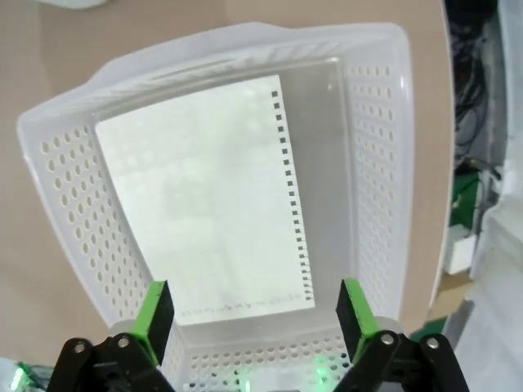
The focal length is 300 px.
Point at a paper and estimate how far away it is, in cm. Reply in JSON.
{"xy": [204, 204], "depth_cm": 22.7}
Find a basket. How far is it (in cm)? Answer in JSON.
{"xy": [65, 171], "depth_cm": 16.1}
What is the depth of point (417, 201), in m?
0.238
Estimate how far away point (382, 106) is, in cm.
15.3
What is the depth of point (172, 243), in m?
0.240
